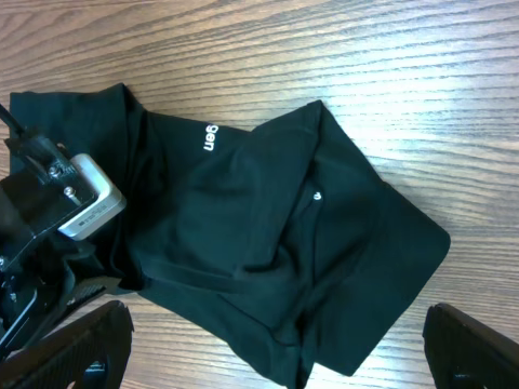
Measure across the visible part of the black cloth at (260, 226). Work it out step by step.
Physical size ≈ 34.7 cm
Endpoints: (98, 93), (388, 330)
Size in the image = √((388 - 98)² + (330 - 93)²) = 375 px
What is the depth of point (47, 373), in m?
0.06
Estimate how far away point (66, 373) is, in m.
0.07
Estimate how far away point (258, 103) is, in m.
0.32
